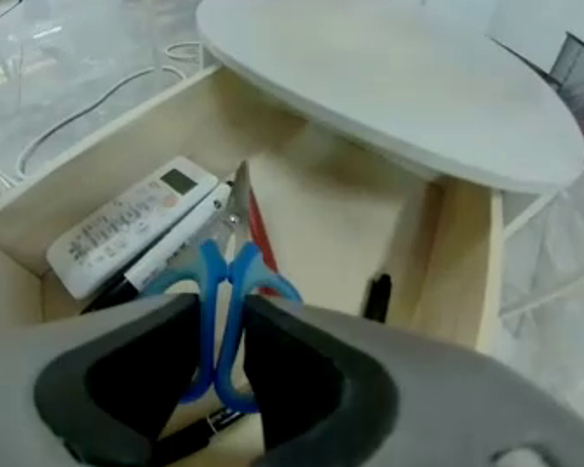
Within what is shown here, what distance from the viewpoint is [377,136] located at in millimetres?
123

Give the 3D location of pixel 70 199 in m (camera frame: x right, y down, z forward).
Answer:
(-0.137, -0.014, 0.128)

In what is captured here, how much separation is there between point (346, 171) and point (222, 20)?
0.18 meters

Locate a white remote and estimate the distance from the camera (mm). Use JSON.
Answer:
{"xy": [126, 223], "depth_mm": 156}

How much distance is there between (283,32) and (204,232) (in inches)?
6.80

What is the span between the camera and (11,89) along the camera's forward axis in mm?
323

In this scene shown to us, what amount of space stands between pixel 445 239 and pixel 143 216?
0.756ft

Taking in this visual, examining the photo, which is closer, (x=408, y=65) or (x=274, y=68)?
(x=274, y=68)

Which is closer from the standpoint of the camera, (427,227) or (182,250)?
(182,250)

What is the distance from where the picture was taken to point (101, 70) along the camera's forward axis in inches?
15.96

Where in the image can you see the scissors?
[222,281]

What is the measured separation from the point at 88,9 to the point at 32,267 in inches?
48.92

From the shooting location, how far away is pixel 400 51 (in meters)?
0.20

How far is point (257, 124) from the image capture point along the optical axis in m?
0.26

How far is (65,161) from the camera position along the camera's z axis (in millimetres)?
110

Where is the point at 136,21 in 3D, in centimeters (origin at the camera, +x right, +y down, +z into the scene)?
(-48.3, -67.9, 56.9)

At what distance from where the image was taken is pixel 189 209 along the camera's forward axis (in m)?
0.18

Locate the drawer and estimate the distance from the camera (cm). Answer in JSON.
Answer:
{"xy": [398, 175], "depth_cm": 26.2}

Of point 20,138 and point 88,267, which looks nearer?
point 88,267

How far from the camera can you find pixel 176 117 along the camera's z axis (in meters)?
0.17
